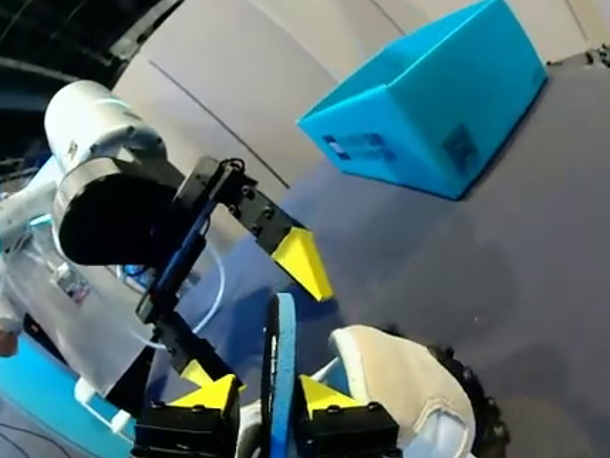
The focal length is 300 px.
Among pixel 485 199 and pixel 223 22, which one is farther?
pixel 223 22

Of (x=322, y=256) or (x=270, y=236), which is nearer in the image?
(x=270, y=236)

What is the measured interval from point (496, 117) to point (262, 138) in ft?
5.230

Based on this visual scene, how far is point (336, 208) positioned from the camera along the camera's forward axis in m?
0.512

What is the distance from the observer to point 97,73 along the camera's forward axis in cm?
404.2

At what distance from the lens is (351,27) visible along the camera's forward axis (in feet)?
5.227

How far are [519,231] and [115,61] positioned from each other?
20.310ft

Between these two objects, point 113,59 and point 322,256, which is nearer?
point 322,256

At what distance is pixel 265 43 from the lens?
1.498 metres

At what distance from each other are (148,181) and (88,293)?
748 millimetres

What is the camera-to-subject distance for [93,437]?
1473 mm

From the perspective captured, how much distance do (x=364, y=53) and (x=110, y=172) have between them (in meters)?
1.923

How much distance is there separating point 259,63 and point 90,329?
62.24 inches

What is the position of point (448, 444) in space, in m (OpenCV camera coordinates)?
(0.059, 0.078, 0.083)

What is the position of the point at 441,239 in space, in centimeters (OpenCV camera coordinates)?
(13.6, 0.7, 27.6)

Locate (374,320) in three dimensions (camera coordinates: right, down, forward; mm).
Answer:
(66, 83, 263)

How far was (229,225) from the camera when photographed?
6.463 ft

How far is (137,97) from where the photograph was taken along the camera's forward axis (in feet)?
5.177

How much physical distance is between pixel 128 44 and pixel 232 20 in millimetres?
4475

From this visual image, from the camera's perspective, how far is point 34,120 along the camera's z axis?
347.2 cm

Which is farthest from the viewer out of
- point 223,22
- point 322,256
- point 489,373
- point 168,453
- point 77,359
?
point 223,22

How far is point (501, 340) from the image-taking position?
16.0 centimetres

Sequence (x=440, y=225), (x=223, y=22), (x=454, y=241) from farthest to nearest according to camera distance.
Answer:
(x=223, y=22) > (x=440, y=225) > (x=454, y=241)
